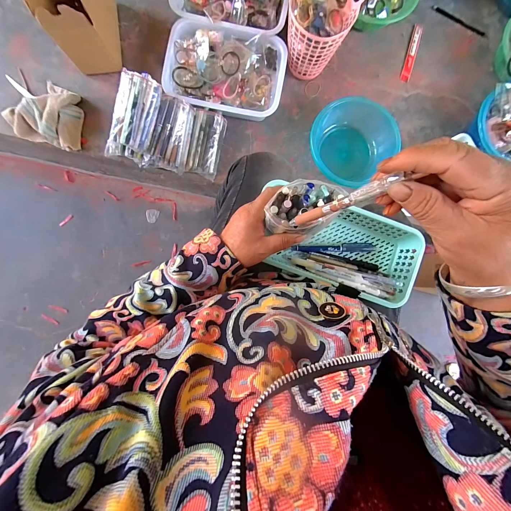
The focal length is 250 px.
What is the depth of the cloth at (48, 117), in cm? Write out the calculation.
Edge pixels: (1, 112), (83, 124)
Real span parallel to the image plane ≈ 20.9 cm
Span in pixels = √((83 - 1)² + (124 - 112)²) = 83 px
Depth = focal length × real span / span in pixels = 250 × 20.9 / 83 = 63.0 cm
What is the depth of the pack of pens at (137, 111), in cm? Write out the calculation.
Edge pixels: (146, 73), (128, 158)
Real span parallel to the image plane ≈ 19.6 cm
Span in pixels = √((146 - 128)² + (158 - 73)²) = 87 px
Depth = focal length × real span / span in pixels = 250 × 19.6 / 87 = 56.3 cm
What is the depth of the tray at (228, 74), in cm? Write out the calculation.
Edge pixels: (164, 58), (284, 81)
Real span parallel to the image plane ≈ 31.5 cm
Span in pixels = √((284 - 164)² + (81 - 58)²) = 122 px
Depth = focal length × real span / span in pixels = 250 × 31.5 / 122 = 64.5 cm
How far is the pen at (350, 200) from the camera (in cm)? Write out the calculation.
Edge pixels: (293, 226), (410, 172)
Real span parallel to the image plane ≈ 11.6 cm
Span in pixels = √((410 - 293)² + (226 - 172)²) = 129 px
Depth = focal length × real span / span in pixels = 250 × 11.6 / 129 = 22.5 cm
